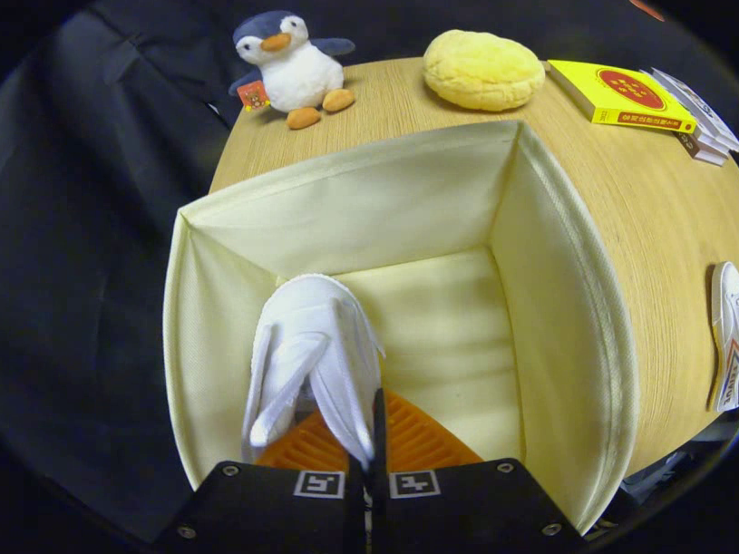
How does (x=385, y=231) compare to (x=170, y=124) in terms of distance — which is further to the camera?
(x=170, y=124)

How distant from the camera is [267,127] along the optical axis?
404 millimetres

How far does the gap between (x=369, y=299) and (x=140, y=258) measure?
687 mm

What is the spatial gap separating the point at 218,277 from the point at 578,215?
8.96 inches

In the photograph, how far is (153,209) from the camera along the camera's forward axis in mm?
640

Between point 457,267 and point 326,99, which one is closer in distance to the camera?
point 457,267

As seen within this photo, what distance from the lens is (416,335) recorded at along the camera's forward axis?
259 mm

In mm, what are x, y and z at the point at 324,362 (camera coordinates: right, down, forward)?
(-20, 42, 123)

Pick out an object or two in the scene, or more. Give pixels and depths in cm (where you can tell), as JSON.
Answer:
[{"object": "open storage box", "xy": [594, 297], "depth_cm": 10.0}, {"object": "table", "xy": [647, 199]}, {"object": "white shoe", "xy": [311, 353]}]

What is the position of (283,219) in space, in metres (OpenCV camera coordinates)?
(-0.057, -0.043, 0.189)

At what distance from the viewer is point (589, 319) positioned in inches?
4.09

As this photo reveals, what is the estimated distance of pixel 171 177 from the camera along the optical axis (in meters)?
0.62

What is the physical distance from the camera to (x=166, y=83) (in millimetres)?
436

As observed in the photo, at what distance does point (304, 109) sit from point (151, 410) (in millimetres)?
824

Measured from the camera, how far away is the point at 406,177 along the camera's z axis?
6.40 inches

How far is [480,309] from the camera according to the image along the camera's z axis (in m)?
0.25

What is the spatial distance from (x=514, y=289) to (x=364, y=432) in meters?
0.17
